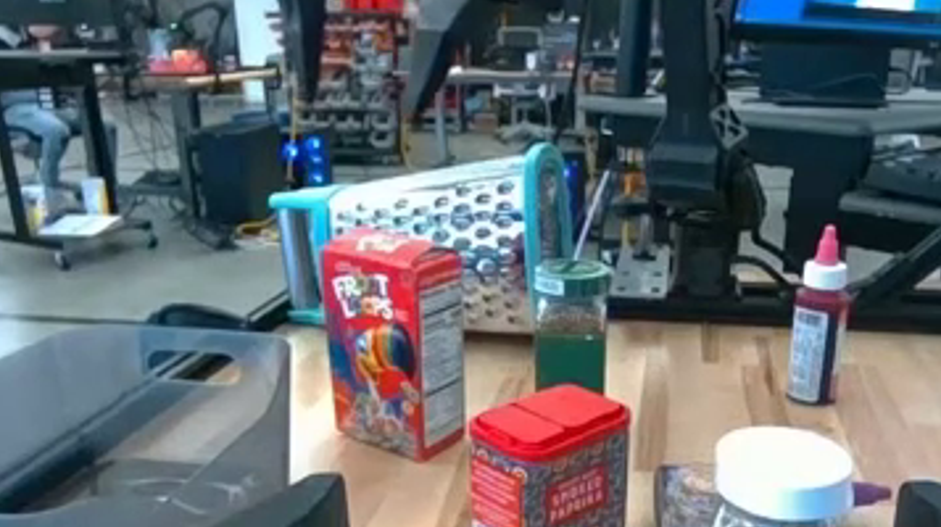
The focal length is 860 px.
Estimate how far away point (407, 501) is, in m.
0.489
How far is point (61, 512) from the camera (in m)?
0.334
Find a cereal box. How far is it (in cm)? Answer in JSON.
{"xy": [391, 275], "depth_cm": 49.6}
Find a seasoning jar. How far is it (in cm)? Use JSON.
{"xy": [784, 470], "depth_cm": 29.9}
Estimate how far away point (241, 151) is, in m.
3.567
